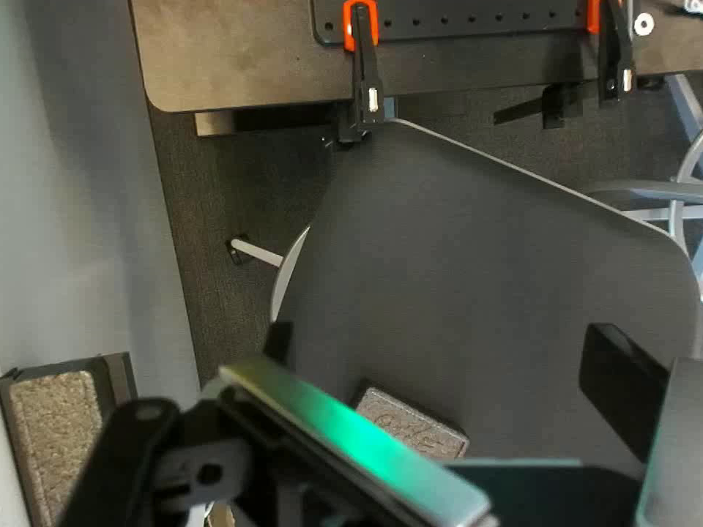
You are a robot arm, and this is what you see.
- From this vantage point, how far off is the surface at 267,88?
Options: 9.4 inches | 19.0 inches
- 19.0 inches
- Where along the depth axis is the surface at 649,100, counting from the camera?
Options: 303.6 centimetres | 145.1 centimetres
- 145.1 centimetres
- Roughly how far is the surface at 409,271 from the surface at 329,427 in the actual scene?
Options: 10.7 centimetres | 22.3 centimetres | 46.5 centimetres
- 46.5 centimetres
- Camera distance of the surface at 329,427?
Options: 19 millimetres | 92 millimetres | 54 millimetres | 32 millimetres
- 92 millimetres
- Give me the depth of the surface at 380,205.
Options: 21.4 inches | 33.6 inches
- 21.4 inches
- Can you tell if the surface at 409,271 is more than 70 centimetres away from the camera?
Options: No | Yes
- No
